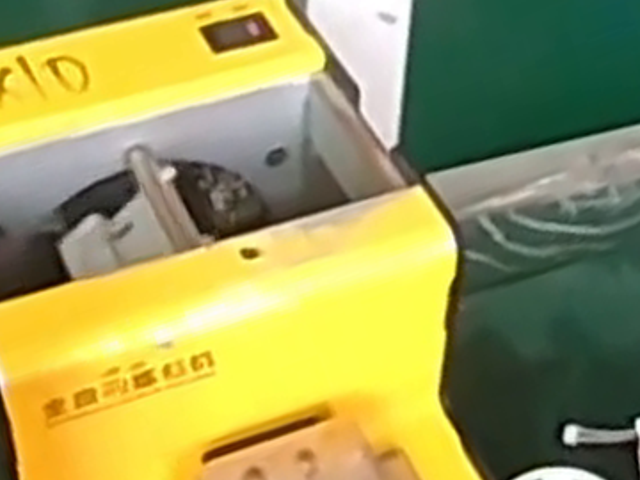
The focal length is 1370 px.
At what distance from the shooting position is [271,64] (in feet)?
1.34

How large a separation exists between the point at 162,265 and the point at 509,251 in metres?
0.24

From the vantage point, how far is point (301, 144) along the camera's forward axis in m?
0.43

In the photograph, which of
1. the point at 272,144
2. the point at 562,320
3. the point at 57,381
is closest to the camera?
the point at 57,381

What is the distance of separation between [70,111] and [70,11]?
0.91 meters

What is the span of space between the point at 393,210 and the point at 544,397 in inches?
6.45

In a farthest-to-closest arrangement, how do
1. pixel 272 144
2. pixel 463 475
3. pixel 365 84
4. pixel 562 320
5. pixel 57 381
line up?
pixel 562 320 → pixel 365 84 → pixel 272 144 → pixel 463 475 → pixel 57 381

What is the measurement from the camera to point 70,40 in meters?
0.41

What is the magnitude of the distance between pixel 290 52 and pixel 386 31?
82mm

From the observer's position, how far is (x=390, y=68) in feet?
1.62

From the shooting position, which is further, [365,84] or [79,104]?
[365,84]

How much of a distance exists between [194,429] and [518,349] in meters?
0.19

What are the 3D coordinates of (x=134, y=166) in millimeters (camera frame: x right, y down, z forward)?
(-53, -21, 397)

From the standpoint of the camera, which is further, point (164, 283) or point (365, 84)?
point (365, 84)

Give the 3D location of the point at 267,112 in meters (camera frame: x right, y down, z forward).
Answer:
(-0.016, -0.039, 0.421)

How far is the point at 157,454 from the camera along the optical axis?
371 millimetres

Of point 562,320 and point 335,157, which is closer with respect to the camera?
point 335,157

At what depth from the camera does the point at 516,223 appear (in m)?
0.56

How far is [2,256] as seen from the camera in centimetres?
40.0

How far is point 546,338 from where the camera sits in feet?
1.74

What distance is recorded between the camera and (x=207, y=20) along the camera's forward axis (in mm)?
417

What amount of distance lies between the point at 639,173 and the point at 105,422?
29.7 centimetres

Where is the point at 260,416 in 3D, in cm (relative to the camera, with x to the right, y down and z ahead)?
(-1.6, 4.9, 37.9)
